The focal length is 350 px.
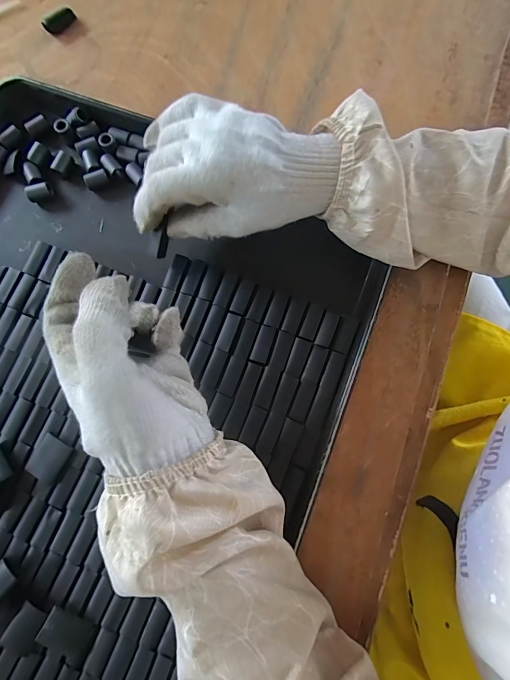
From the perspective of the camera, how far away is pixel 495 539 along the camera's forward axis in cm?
20.5

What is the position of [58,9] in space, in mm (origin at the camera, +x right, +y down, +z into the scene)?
(-204, -343, 372)

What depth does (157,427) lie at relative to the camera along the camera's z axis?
0.585 feet

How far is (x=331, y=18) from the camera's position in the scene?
36.8cm

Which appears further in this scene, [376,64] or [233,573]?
[376,64]

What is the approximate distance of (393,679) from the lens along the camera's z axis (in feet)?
1.248

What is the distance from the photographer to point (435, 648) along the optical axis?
1.138 feet

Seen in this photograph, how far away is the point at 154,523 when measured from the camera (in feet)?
0.539

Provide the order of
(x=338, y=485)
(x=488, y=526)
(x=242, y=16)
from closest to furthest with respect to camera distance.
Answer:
(x=488, y=526) < (x=338, y=485) < (x=242, y=16)

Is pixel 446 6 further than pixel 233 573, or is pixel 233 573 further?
pixel 446 6

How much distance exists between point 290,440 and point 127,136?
1.018 feet

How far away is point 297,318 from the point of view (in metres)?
0.292

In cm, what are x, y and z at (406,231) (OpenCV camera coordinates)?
(10.8, -7.8, 25.6)

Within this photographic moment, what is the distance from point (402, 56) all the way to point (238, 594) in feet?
1.550

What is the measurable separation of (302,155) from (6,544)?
1.173 feet

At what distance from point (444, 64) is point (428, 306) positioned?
0.795 feet

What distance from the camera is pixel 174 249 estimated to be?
11.97 inches

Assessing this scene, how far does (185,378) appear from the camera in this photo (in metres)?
0.239

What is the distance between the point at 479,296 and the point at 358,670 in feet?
1.378

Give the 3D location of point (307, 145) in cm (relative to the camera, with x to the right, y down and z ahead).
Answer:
(3.6, -13.4, 24.7)

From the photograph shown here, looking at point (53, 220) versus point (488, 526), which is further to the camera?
point (53, 220)

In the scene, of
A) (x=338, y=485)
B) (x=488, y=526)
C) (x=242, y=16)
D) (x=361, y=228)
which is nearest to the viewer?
(x=488, y=526)

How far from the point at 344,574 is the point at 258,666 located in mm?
111
